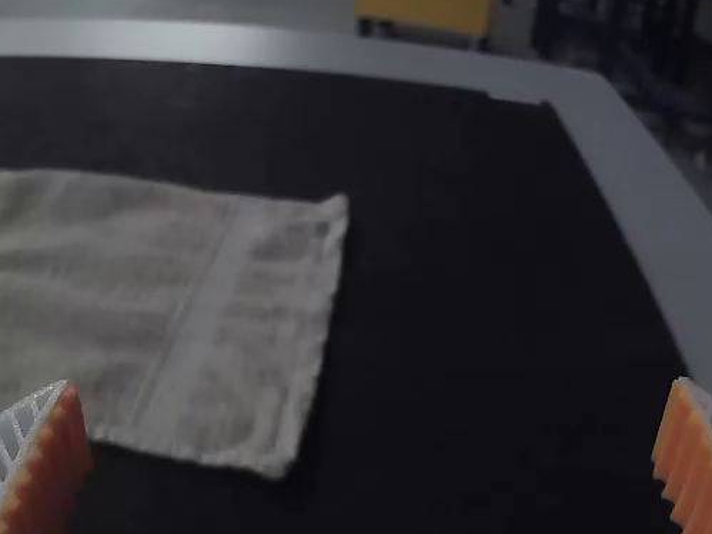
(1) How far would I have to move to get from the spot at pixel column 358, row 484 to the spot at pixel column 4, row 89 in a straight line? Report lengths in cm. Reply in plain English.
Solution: My estimate is 64.7cm.
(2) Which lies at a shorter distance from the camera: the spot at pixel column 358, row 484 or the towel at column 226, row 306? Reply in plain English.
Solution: The spot at pixel column 358, row 484 is nearer.
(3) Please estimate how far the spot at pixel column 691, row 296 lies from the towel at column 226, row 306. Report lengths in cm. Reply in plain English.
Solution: That's roughly 33.6cm.
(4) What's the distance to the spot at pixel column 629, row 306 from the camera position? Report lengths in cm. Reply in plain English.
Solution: Close to 51.3cm.
